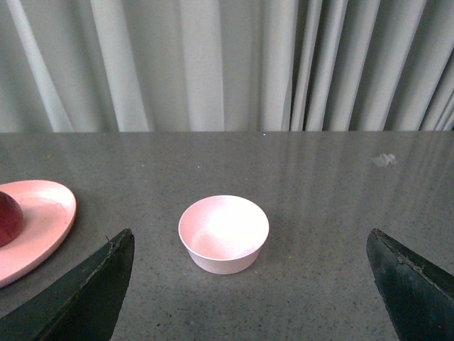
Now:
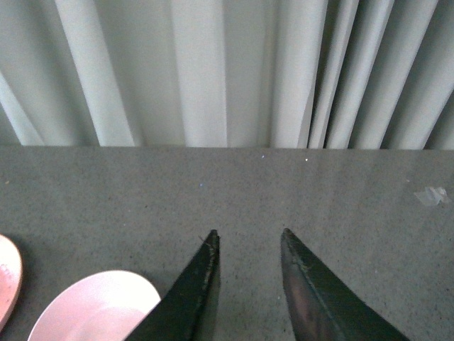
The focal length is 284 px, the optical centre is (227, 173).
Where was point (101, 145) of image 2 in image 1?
[121, 130]
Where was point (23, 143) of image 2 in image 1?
[55, 131]
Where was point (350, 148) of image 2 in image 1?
[323, 129]
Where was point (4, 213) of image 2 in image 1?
[51, 175]
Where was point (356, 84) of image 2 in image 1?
[323, 75]
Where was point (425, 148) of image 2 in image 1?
[386, 130]
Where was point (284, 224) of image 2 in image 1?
[268, 178]
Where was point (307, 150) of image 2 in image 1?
[289, 132]
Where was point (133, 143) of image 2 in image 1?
[147, 129]
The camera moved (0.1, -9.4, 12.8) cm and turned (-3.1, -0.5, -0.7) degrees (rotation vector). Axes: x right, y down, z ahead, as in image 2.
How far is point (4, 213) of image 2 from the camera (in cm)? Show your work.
Same point in image 1: (51, 175)
Lens distortion: small
With the camera's turn undone = (51, 175) rotated by (3.1, 0.5, 0.7) degrees = (54, 158)
Parallax in y = 158 - 213 = -55 px
Pixels from centre = 158 - 173 = -15 px
Depth = (focal length × move down - pixels from centre × move ahead) / parallax = (284 × (-9.4) - (-15) × 12.8) / (-55) = (-2669.6 - (-192)) / (-55) = -2477.6 / (-55) = 45.0 cm
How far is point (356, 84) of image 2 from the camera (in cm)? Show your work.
Same point in image 1: (323, 75)
Lens distortion: small
With the camera's turn undone = (323, 75) rotated by (3.1, 0.5, 0.7) degrees = (329, 58)
Parallax in x = 329 - 356 = -27 px
Pixels from centre = 329 - 227 = 102 px
Depth = (focal length × move right - pixels from centre × move ahead) / parallax = (284 × 0.1 - 102 × 12.8) / (-27) = (28.4 - 1305.6) / (-27) = -1277.2 / (-27) = 47.3 cm
